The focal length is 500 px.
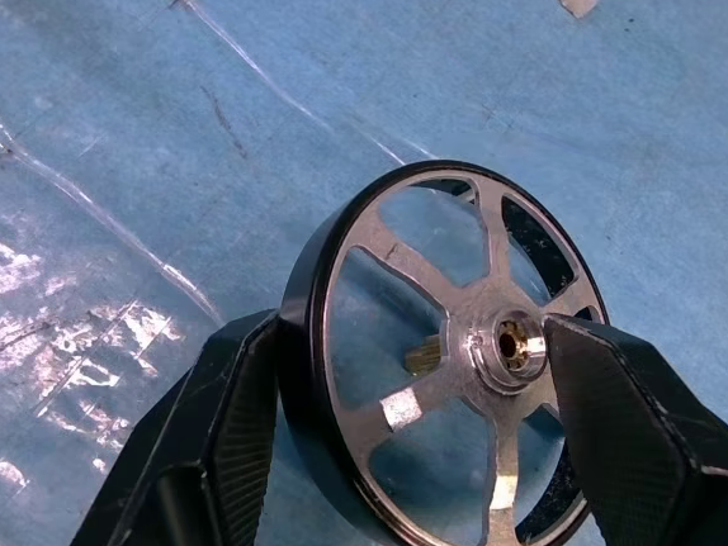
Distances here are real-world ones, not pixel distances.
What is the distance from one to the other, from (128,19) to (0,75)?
0.107ft

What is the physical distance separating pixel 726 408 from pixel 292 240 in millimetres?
135

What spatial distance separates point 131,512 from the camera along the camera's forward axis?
0.181 ft

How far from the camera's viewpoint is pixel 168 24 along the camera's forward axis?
5.01 inches

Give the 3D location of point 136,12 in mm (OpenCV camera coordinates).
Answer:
(-58, -66, 126)

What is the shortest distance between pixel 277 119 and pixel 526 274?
7.6 centimetres

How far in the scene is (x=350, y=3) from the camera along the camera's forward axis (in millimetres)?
146

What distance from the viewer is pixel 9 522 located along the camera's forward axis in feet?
0.289

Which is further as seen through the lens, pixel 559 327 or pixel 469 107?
pixel 469 107

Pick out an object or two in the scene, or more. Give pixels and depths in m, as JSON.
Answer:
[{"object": "spoked rotor", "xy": [449, 364], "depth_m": 0.098}]

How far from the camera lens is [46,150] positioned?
109 mm

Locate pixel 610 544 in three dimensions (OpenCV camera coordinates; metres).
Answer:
(0.038, 0.042, 0.077)

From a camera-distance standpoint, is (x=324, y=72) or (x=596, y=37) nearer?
(x=324, y=72)

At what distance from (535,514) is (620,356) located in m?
0.048

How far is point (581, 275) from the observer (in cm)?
12.9

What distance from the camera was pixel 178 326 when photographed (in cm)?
10.7

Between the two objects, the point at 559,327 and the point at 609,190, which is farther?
the point at 609,190

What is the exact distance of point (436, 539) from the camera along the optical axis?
0.282 ft
